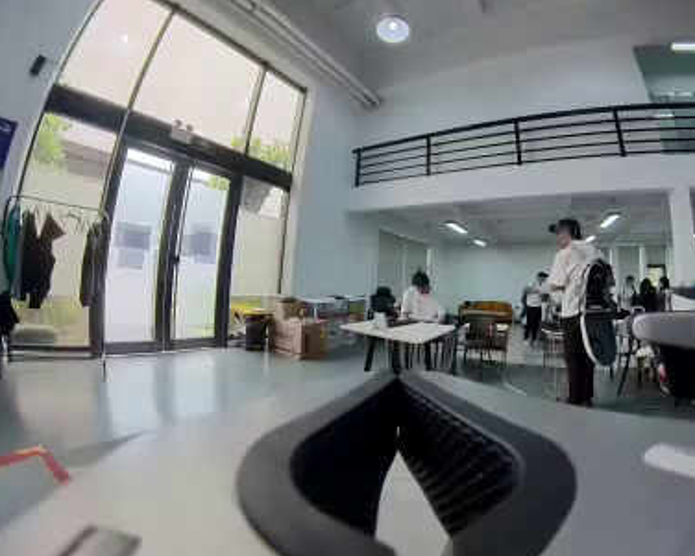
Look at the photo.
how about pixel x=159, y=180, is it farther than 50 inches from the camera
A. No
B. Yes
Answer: B
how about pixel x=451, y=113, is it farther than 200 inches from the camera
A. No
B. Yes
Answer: A
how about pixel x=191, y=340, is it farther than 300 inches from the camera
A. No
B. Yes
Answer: A
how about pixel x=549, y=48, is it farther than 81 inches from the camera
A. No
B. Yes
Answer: B
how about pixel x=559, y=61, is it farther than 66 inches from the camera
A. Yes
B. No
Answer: A
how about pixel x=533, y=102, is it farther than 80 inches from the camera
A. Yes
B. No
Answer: A
